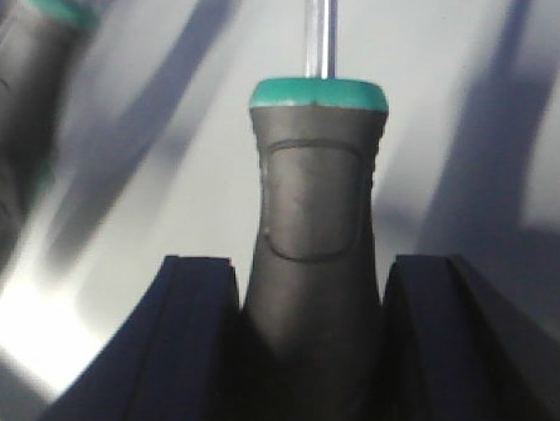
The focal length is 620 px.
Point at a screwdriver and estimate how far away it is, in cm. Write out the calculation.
Position in the image: (310, 313)
Edges: (259, 154), (374, 159)
Size in the image = sqrt((374 - 259)^2 + (159 - 154)^2) = 115 px
Real size ≈ 1.8 cm
Depth = focal length * real size / size in the image = 620 * 1.8 / 115 = 9.7 cm
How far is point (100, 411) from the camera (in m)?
0.074
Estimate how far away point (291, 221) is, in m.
0.094
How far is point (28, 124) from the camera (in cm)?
18.8
